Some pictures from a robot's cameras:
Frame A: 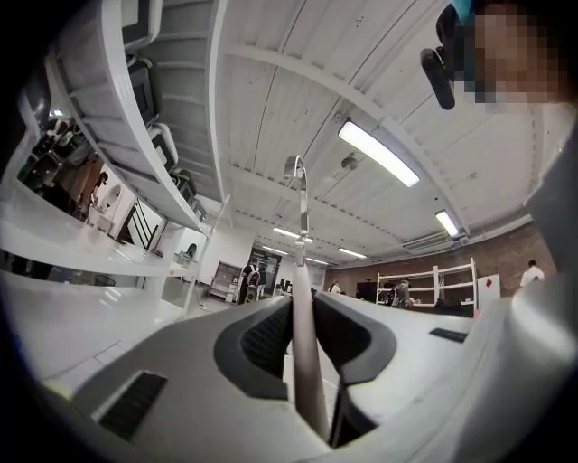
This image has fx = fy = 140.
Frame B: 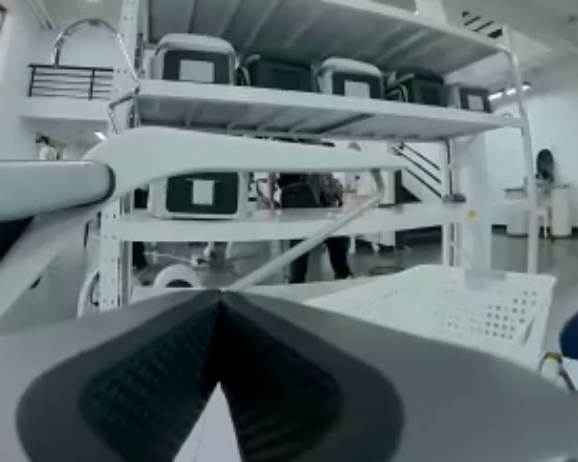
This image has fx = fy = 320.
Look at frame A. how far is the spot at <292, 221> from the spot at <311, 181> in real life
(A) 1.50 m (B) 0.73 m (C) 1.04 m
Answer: A
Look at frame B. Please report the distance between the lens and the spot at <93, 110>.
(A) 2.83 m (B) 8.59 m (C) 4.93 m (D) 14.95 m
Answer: C
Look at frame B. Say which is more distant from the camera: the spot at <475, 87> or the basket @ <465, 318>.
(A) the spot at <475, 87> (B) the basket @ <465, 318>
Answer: A
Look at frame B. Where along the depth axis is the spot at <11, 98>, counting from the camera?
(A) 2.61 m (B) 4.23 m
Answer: B
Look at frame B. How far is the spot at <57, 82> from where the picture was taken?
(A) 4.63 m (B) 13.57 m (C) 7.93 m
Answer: A
